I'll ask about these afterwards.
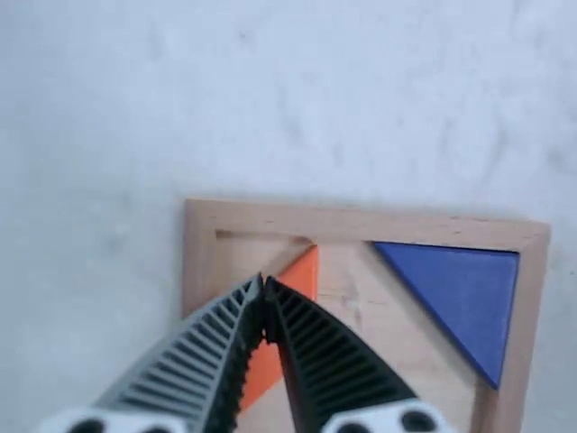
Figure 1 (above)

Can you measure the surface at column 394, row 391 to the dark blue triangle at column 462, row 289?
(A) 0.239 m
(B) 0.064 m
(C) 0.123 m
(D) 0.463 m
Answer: (B) 0.064 m
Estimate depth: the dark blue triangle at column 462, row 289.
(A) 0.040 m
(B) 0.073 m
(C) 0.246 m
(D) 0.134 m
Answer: (D) 0.134 m
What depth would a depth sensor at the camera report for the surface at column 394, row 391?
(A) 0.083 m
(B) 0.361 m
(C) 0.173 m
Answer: (A) 0.083 m
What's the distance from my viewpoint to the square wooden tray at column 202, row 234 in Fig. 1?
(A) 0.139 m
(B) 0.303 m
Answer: (A) 0.139 m
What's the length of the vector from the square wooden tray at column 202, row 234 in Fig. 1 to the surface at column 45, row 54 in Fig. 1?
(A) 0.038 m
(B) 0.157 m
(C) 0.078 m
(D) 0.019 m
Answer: (C) 0.078 m
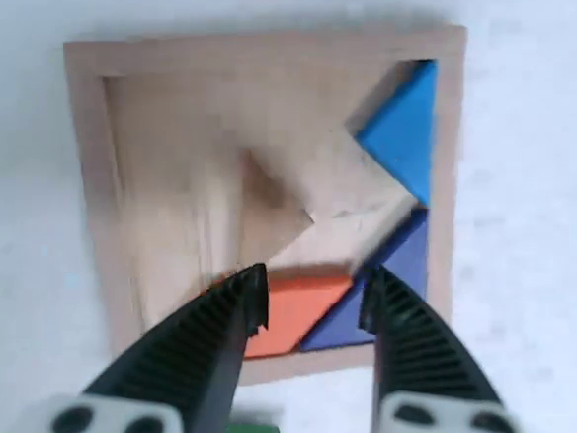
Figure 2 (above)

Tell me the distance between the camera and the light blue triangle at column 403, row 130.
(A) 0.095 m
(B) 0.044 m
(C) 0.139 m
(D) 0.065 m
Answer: (C) 0.139 m
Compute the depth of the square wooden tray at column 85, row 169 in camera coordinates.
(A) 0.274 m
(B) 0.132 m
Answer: (B) 0.132 m
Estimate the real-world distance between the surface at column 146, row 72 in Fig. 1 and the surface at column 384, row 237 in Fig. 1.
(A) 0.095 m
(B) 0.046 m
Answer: (A) 0.095 m
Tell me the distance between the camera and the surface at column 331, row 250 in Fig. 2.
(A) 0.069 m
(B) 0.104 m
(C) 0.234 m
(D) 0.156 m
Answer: (D) 0.156 m
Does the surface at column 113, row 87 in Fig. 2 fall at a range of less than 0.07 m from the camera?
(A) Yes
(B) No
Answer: (B) No
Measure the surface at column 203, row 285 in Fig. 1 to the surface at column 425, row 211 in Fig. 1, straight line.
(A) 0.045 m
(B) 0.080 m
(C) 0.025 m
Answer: (B) 0.080 m
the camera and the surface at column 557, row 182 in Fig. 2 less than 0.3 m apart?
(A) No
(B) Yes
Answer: (B) Yes
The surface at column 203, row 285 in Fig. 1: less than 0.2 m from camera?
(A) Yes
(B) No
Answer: (A) Yes
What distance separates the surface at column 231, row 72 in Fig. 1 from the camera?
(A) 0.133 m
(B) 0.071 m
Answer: (A) 0.133 m
